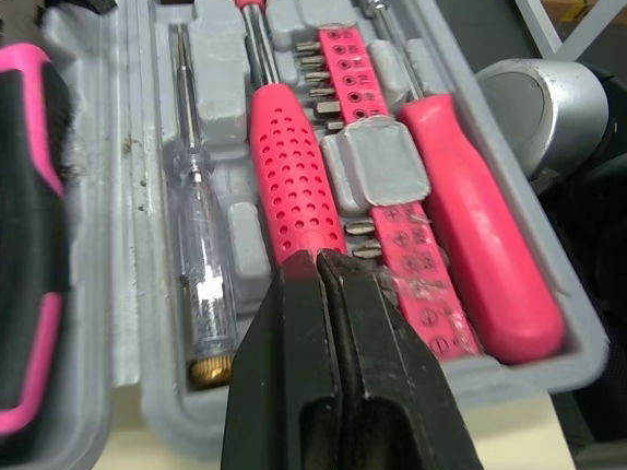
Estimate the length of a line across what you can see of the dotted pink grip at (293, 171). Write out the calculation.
Actual size ≈ 2.0 cm
Edge pixels: (258, 180), (323, 164)
Apparent size = √((323 - 258)² + (180 - 164)²) = 67 px
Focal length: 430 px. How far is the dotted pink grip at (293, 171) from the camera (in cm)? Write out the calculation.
Distance = focal length × actual size / apparent size = 430 × 2.0 / 67 = 12.8 cm
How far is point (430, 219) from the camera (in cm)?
13.2
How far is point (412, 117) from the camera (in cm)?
14.3
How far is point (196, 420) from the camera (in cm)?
9.6
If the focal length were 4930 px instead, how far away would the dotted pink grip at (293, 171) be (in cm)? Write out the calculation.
Distance = focal length × actual size / apparent size = 4930 × 2.0 / 67 = 147.2 cm
